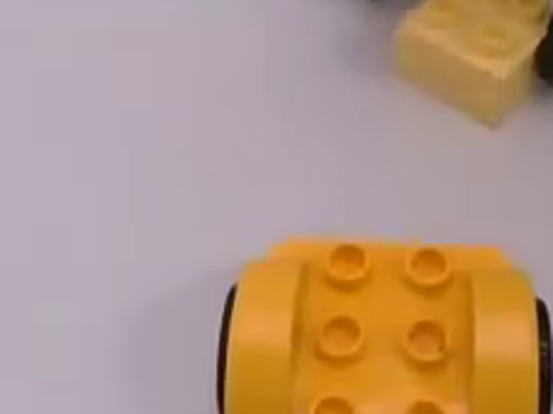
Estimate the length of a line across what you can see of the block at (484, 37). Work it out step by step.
True span ≈ 3.2 cm
Endpoints: (423, 7), (532, 61)
Apparent span = √((532 - 423)² + (61 - 7)²) = 122 px
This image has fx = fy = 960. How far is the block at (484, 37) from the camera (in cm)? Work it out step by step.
Depth = focal length × true span / apparent span = 960 × 3.2 / 122 = 25.2 cm
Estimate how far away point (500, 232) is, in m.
0.22
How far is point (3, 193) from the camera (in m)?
0.23
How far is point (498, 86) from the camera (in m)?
0.24
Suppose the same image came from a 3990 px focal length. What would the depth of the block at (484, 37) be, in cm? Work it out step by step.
Depth = focal length × true span / apparent span = 3990 × 3.2 / 122 = 104.7 cm
